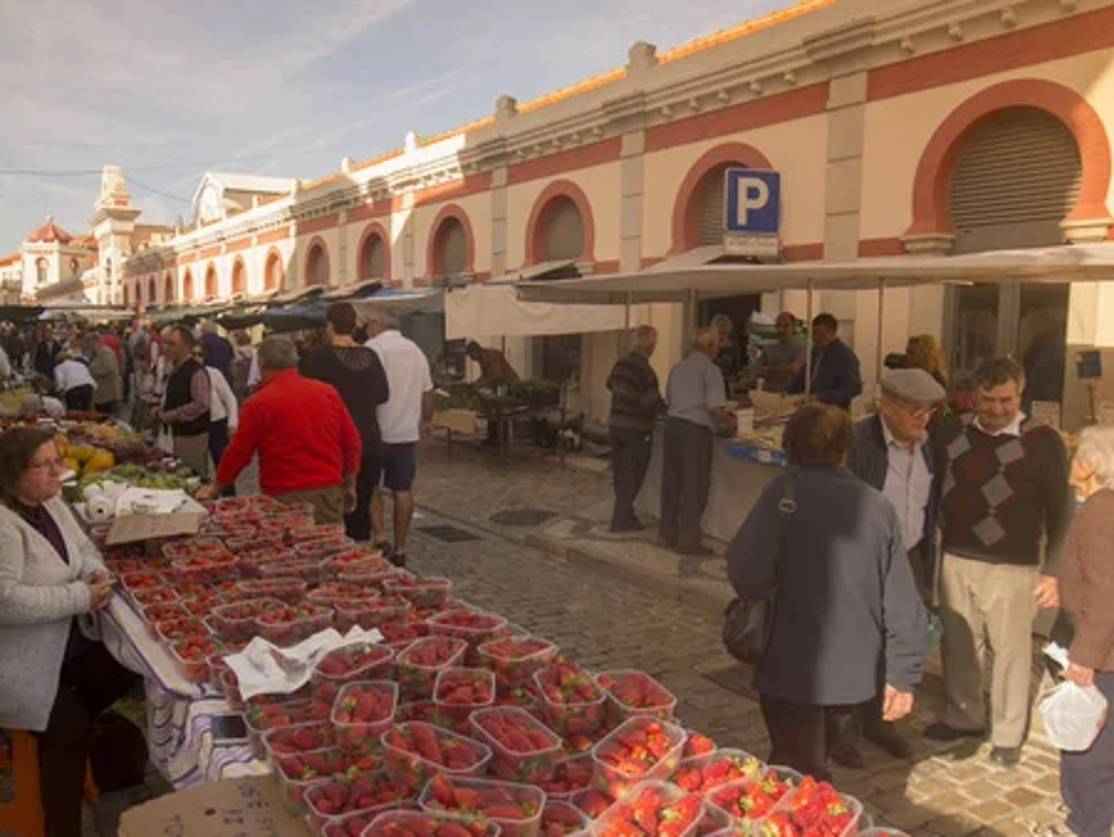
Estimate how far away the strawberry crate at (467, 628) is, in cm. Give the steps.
Edge pixels: (432, 615), (504, 633)
Physical size ≈ 28.4 cm
Size in pixels = √((504 − 432)² + (633 − 615)²) = 74 px
Focal length ≈ 990 px
Depth = focal length × physical size ÷ size in pixels = 990 × 28.4 ÷ 74 = 379.9 cm
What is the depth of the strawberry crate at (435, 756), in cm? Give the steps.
Edge pixels: (380, 753), (490, 753)
Physical size ≈ 30.3 cm
Size in pixels = 490 − 380 = 110 px
Depth = focal length × physical size ÷ size in pixels = 990 × 30.3 ÷ 110 = 272.7 cm
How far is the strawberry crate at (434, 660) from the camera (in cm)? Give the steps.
Edge pixels: (464, 639), (408, 697)
Physical size ≈ 27.7 cm
Size in pixels = √((464 − 408)² + (697 − 639)²) = 81 px
Depth = focal length × physical size ÷ size in pixels = 990 × 27.7 ÷ 81 = 338.6 cm
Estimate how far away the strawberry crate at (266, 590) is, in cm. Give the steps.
Edge pixels: (236, 589), (307, 589)
Physical size ≈ 31.3 cm
Size in pixels = 307 − 236 = 71 px
Depth = focal length × physical size ÷ size in pixels = 990 × 31.3 ÷ 71 = 436.4 cm
